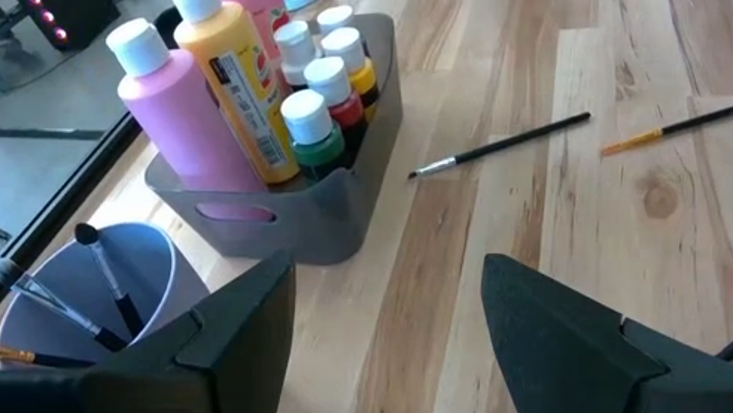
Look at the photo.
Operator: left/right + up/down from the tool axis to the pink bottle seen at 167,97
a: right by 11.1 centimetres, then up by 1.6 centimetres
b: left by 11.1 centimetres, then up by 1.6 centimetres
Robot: b
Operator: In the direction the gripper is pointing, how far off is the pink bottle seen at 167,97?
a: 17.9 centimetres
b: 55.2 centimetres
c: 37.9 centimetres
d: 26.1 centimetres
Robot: a
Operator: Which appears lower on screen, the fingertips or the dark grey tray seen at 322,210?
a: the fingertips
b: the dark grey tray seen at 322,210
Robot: a
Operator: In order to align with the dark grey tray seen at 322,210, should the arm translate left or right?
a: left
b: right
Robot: a
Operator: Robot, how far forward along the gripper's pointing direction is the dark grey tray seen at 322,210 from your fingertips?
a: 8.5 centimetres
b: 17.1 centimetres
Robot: b
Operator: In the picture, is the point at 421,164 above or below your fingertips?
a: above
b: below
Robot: a
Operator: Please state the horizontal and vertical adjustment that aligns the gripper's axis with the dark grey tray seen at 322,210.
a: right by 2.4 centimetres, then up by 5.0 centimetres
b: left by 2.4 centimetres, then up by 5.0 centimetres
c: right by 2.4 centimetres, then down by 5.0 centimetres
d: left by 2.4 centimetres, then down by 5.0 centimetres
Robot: d
